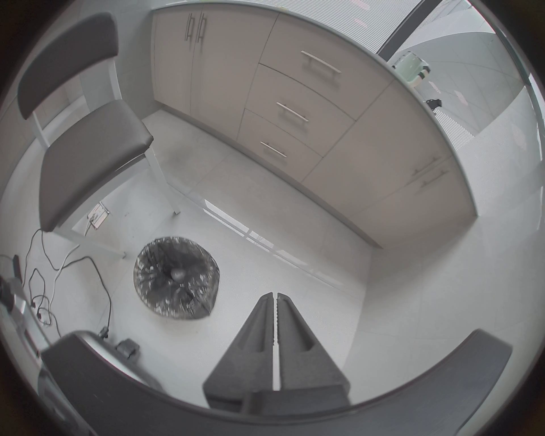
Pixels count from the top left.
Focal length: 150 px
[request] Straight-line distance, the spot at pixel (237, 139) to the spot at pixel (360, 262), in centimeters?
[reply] 128.6
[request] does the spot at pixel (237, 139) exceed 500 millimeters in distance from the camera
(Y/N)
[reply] Y.
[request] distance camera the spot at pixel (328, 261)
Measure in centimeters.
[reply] 92.4
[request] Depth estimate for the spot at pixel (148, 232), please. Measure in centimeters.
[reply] 57.3
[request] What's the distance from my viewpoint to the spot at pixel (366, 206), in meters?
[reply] 0.811
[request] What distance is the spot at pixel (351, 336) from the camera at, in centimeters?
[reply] 78.8
